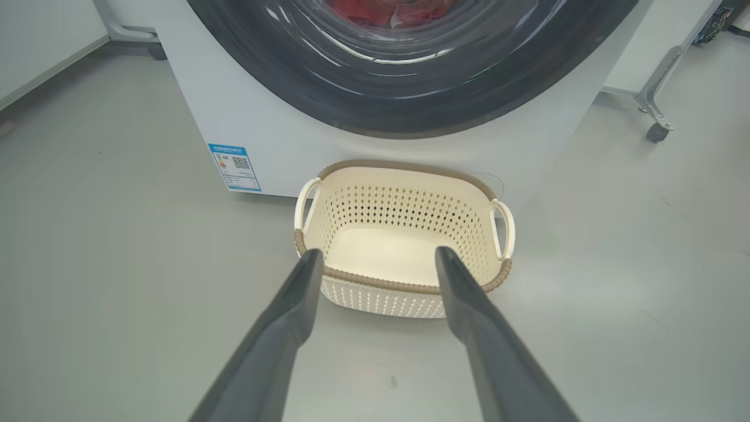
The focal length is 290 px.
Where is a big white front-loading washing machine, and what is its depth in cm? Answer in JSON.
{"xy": [452, 84], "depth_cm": 33.3}
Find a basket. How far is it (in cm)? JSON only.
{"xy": [394, 210], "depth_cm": 54.8}
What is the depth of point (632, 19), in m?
0.296
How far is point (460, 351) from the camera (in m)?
0.444
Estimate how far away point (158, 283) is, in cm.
47.0
